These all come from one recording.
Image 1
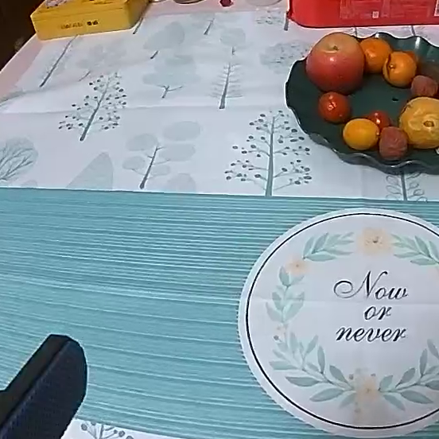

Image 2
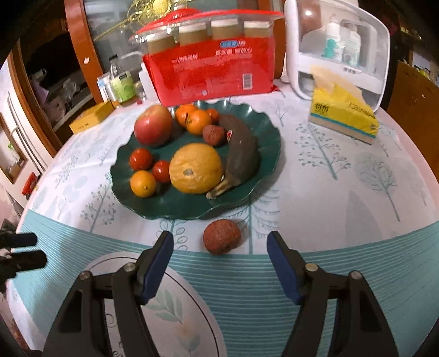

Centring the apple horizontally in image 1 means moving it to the left.
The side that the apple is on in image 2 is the left.
